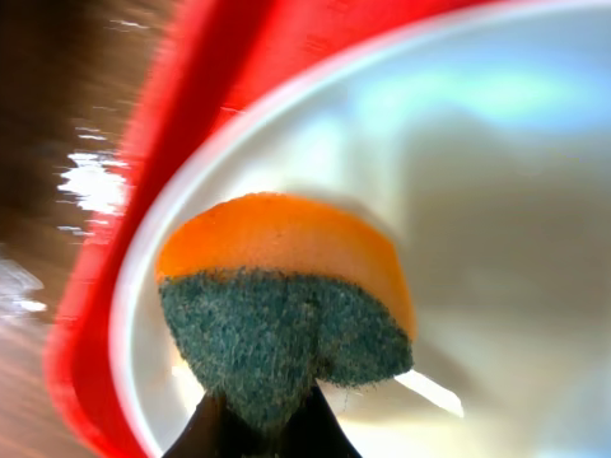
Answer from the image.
Between point [546, 80] and point [98, 370], the lens is nearest to point [546, 80].
In the real scene, point [141, 381] and point [531, 344] are separated by 0.119 metres, point to point.
Out of point [531, 344] and point [236, 121], closest to the camera is point [236, 121].
